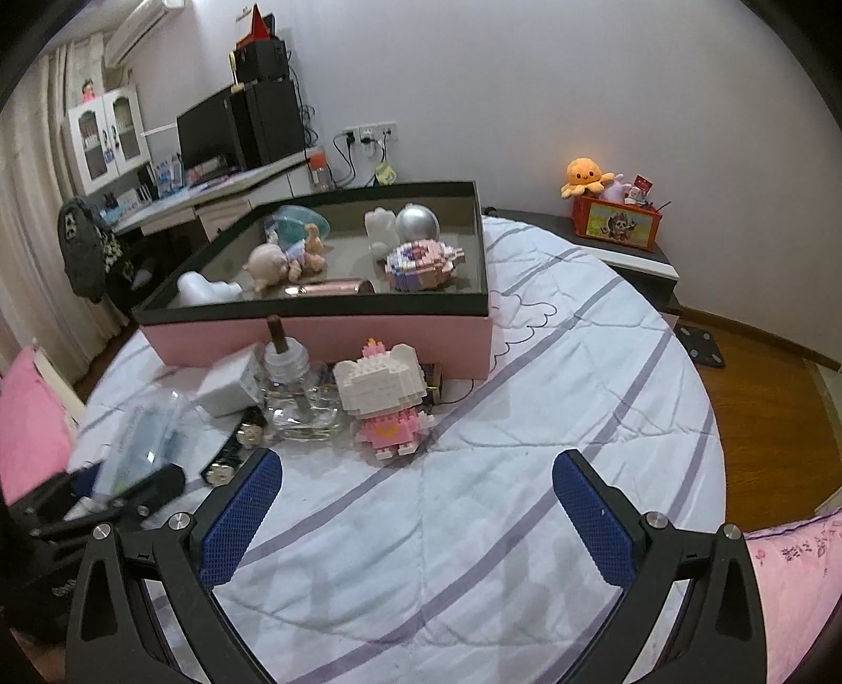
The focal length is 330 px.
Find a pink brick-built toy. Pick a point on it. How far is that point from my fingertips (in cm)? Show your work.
Where the fingertips would meet: at (417, 449), depth ~ 12.9 cm
Pink brick-built toy: at (381, 388), depth ~ 15.1 cm
Ahead = object depth - fingertip depth = 15.1 - 12.9 = 2.2 cm
Right of the fingertips ~ -1.7 cm
Down from the fingertips ~ -2.3 cm
Distance = sqrt(ahead**2 + right**2 + down**2) = sqrt(2.2**2 + (-1.7)**2 + (-2.3)**2) = 3.6 cm
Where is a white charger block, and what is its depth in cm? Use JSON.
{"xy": [229, 388], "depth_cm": 16.9}
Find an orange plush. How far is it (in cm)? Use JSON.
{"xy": [583, 172], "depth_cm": 87.3}
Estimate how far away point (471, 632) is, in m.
0.09
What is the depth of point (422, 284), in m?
0.24
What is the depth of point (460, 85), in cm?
89.1
